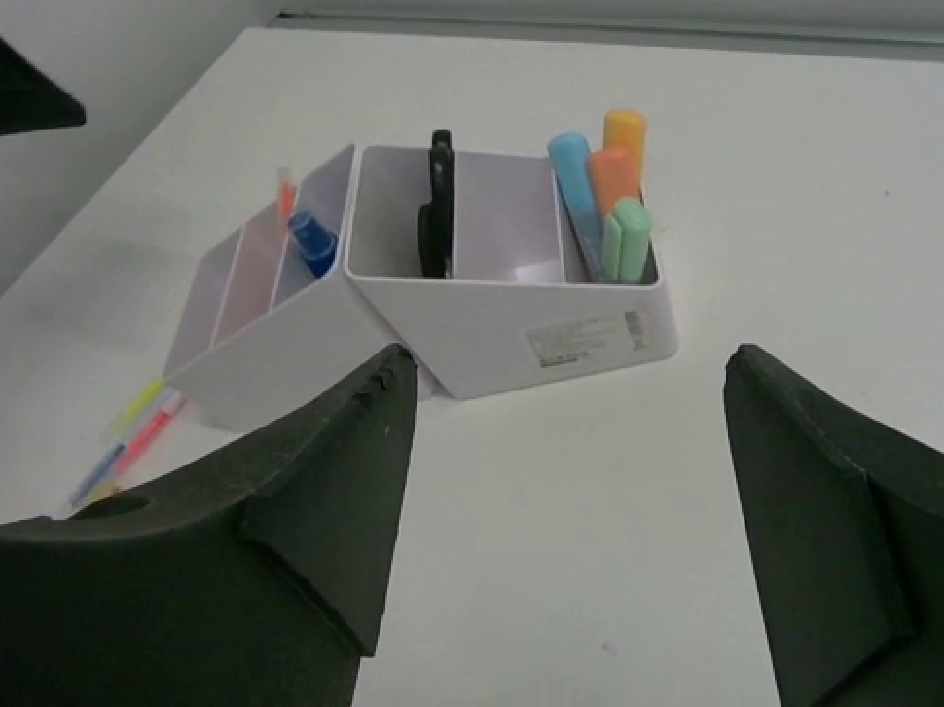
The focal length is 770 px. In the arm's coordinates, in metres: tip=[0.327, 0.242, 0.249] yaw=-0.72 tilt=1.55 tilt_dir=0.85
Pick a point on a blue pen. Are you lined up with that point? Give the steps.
Blue pen: pixel (567, 150)
Spot straight below the gripper: (717, 666)
Offset right in the image ~ -0.041 m
Offset up in the image ~ 0.236 m
Image right, in the arm's axes = (cos(yaw), sin(yaw)) = (cos(-0.72), sin(-0.72)) = (0.752, -0.659)
Image up, in the arm's axes = (-sin(yaw), cos(yaw)) = (0.659, 0.752)
Move = offset right * image right + offset up * image up = -0.041 * (0.752, -0.659) + 0.236 * (0.659, 0.752) = (0.125, 0.204) m
Target = tip + move = (0.327, 0.242) + (0.125, 0.204) = (0.452, 0.446) m
Length of the move = sqrt(0.125**2 + 0.204**2) = 0.239 m
Lined up (within 0.02 m)? 0.239 >= 0.02, so no
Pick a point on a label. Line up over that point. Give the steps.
Label: pixel (606, 337)
Spot straight below the gripper: (717, 666)
Offset right in the image ~ -0.037 m
Offset up in the image ~ 0.159 m
Image right, in the arm's axes = (cos(yaw), sin(yaw)) = (cos(-0.72), sin(-0.72)) = (0.752, -0.659)
Image up, in the arm's axes = (-sin(yaw), cos(yaw)) = (0.659, 0.752)
Move = offset right * image right + offset up * image up = -0.037 * (0.752, -0.659) + 0.159 * (0.659, 0.752) = (0.077, 0.144) m
Target = tip + move = (0.327, 0.242) + (0.077, 0.144) = (0.404, 0.386) m
Length of the move = sqrt(0.077**2 + 0.144**2) = 0.163 m
Lined up before moving (within 0.02 m)? 0.163 >= 0.02, so no
